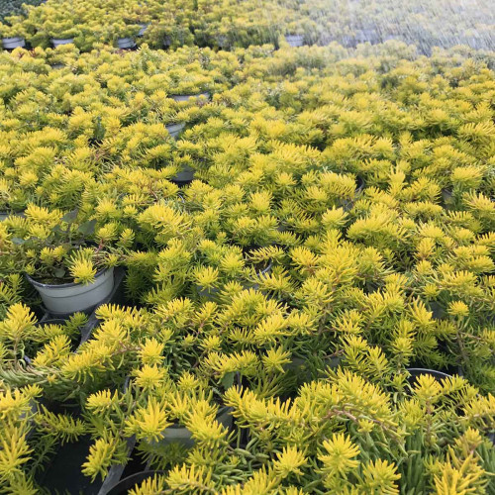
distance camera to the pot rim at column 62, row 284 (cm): 96.9
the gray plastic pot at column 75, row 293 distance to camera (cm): 98.6
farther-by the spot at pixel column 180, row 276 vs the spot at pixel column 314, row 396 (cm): 18.1
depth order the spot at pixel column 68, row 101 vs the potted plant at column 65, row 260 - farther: spot at pixel column 68, row 101
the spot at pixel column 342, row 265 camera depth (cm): 83.0
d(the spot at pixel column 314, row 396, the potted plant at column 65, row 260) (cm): 42.8
